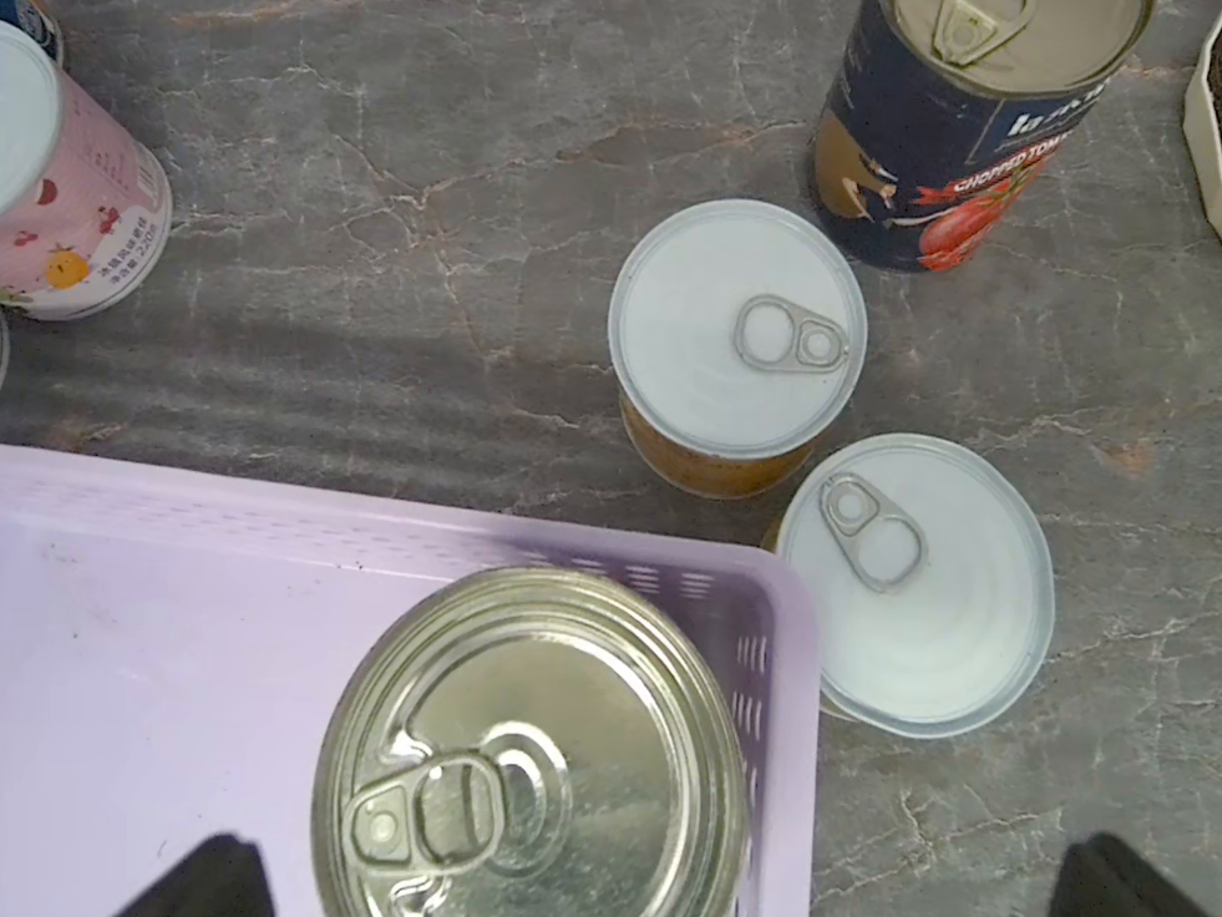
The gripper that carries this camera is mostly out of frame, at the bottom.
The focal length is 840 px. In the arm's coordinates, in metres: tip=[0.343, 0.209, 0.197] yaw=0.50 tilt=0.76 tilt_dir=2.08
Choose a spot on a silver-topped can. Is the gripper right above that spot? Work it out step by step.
Silver-topped can: pixel (533, 763)
Going straight down, the gripper lands at: (658, 808)
Error right in the picture ≈ -0.025 m
Error up in the picture ≈ 0.007 m
Picture right, in the arm's axes = (cos(yaw), sin(yaw)) = (cos(0.50), sin(0.50)) = (0.878, 0.479)
Picture up, in the arm's axes = (-sin(yaw), cos(yaw)) = (-0.479, 0.878)
Move = error right * picture right + error up * picture up = -0.025 * (0.878, 0.479) + 0.007 * (-0.479, 0.878) = (-0.025, -0.006) m
Target = tip + move = (0.343, 0.209) + (-0.025, -0.006) = (0.318, 0.203) m
Length of the move = sqrt((-0.025)^2 + (-0.006)^2) = 0.026 m
Lined up (within 0.02 m)? 0.026 >= 0.02, so no
